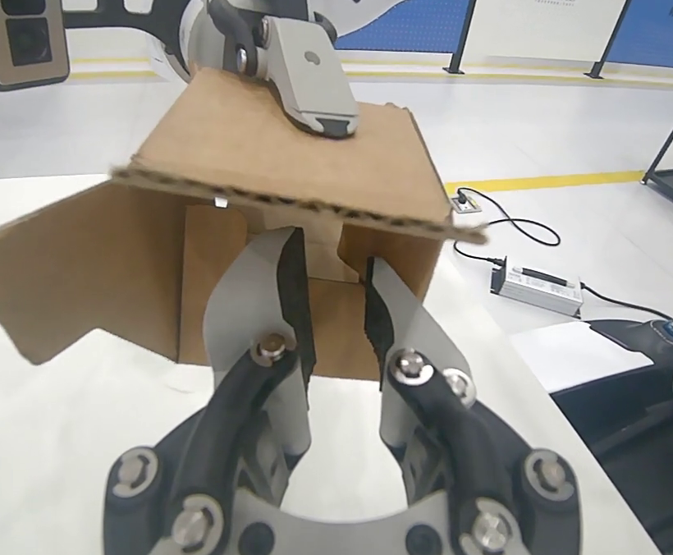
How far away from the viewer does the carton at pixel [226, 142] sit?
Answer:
About 10.1 cm
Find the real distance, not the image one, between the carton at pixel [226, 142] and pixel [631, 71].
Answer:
About 456.5 cm
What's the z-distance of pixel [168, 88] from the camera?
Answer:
About 232.1 cm
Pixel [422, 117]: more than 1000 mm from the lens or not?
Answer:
Yes
